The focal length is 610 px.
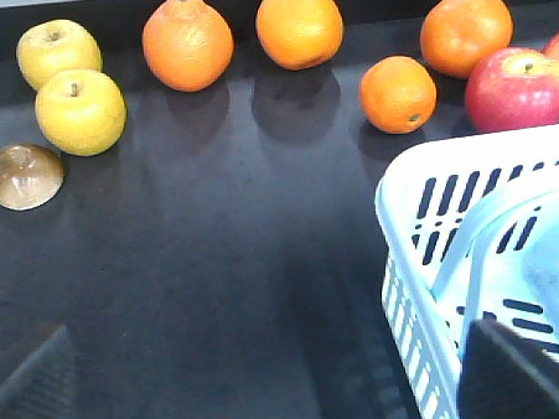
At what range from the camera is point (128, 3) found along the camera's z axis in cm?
66.7

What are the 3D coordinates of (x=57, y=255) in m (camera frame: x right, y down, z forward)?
(-0.193, 0.041, 0.534)

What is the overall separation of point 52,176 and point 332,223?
26.4 cm

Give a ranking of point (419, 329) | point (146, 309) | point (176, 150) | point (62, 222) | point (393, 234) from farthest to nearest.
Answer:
point (176, 150) → point (62, 222) → point (146, 309) → point (419, 329) → point (393, 234)

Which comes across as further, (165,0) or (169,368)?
(165,0)

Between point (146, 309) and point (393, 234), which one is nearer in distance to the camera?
point (393, 234)

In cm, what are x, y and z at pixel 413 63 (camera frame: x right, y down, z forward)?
(13.1, -14.3, 60.7)

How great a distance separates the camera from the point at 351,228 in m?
0.563

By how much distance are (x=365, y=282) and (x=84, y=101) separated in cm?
30.2

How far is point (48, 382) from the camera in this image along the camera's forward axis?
106 millimetres

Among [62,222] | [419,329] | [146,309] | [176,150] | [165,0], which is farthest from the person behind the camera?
[165,0]

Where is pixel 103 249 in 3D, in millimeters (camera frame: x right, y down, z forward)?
(-154, 36, 540)

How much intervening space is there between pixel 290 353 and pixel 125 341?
13.1 cm

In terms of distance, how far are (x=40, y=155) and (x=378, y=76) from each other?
331mm

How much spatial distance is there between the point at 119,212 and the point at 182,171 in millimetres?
74

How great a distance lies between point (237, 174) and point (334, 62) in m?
0.203

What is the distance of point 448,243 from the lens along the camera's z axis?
50.4cm

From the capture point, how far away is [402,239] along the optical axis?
14.47 inches

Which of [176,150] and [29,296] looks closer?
[29,296]

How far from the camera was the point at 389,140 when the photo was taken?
63.3 cm

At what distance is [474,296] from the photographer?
12.48 inches

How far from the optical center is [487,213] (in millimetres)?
293

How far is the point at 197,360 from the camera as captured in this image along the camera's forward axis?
47.9cm
